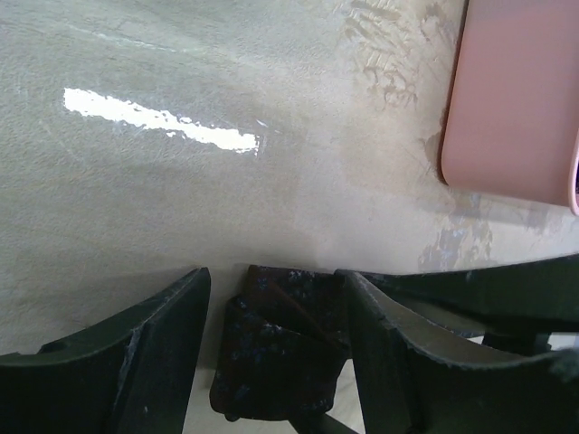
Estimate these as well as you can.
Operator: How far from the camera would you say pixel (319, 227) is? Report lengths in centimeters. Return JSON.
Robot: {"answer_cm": 19.1}
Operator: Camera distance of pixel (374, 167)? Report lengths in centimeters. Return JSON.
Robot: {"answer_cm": 21.2}
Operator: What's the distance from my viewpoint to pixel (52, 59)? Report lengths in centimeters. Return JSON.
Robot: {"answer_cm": 10.8}
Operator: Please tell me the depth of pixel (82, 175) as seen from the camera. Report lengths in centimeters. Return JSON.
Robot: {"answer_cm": 11.8}
